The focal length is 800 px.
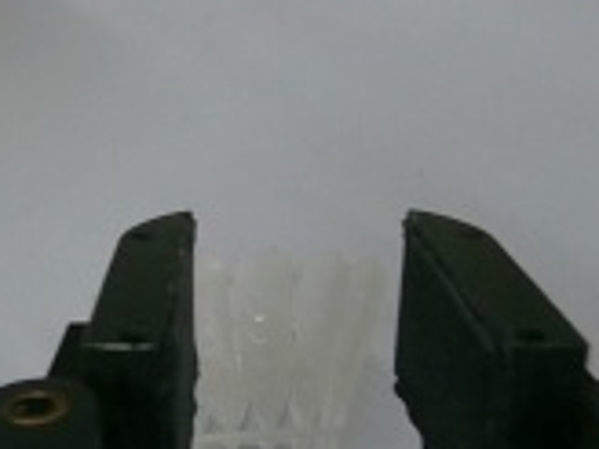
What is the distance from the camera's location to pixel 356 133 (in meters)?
0.237

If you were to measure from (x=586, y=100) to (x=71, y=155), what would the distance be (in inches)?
6.12

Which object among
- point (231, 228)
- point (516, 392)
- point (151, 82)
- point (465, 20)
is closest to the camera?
point (516, 392)

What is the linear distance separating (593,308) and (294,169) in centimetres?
8.7

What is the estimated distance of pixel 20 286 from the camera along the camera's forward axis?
0.203m

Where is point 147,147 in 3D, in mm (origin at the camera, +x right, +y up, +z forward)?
(-45, 23, 230)

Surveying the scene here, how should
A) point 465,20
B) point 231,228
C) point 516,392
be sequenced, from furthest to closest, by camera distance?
1. point 465,20
2. point 231,228
3. point 516,392

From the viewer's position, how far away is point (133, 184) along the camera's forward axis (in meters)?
0.223

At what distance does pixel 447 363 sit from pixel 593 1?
0.222 m

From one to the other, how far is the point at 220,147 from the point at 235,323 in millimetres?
97

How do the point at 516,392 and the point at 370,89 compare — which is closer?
the point at 516,392

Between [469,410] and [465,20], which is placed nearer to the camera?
[469,410]

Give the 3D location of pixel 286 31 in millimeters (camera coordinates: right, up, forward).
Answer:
(-5, 63, 259)

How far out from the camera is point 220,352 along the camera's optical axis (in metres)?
0.144

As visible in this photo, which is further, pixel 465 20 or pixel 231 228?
pixel 465 20

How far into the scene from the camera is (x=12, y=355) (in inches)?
7.58

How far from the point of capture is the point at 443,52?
0.257 m

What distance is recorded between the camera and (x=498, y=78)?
252mm

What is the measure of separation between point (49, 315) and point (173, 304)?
0.127 metres

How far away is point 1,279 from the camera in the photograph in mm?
204

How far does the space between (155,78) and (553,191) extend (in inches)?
4.82

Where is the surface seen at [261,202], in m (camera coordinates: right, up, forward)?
(-0.011, 0.006, 0.222)

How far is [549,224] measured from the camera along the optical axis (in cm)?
22.3
